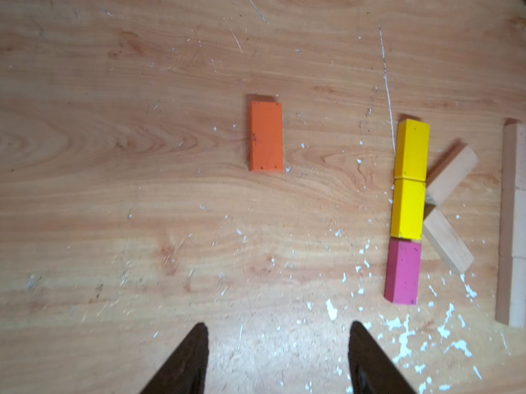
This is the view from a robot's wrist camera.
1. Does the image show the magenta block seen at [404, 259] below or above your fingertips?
above
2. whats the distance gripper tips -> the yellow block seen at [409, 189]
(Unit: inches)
8.5 inches
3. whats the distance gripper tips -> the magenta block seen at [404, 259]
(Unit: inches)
7.8 inches
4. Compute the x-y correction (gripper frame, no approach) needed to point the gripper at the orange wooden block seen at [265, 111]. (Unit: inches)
0.4 inches to the left / 2.3 inches up
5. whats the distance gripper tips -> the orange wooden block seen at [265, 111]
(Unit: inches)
7.0 inches
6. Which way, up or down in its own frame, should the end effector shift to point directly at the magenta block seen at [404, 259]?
down
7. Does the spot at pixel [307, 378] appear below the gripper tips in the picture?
yes
